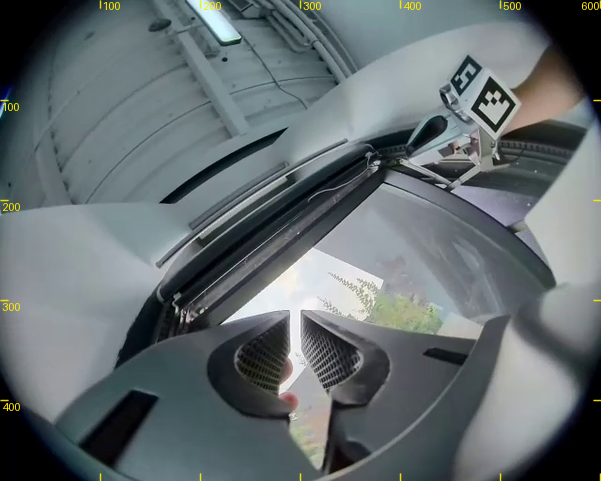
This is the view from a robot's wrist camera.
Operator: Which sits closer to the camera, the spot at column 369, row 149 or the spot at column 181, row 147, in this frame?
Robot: the spot at column 369, row 149
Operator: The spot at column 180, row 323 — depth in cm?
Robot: 19.2 centimetres
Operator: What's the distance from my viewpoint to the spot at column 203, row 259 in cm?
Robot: 23.7 centimetres
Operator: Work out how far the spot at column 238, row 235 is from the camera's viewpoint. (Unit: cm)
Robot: 25.8 centimetres
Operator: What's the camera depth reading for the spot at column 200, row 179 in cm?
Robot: 80.5 centimetres
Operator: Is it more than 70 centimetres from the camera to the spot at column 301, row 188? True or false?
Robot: false
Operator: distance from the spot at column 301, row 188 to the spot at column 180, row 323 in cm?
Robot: 36.3 centimetres
